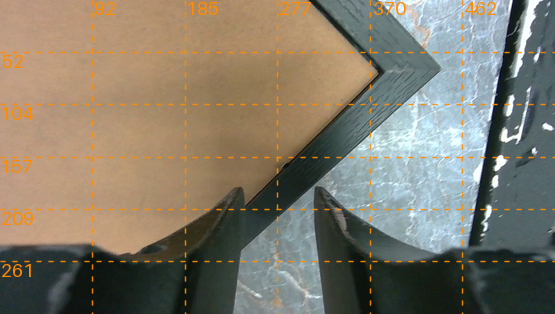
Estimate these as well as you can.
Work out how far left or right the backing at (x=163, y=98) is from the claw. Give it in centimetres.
The off-center distance of the backing at (x=163, y=98) from the gripper centerline is 6.4 centimeters left.
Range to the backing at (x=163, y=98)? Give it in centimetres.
In camera coordinates, the backing at (x=163, y=98) has a depth of 15.9 centimeters.
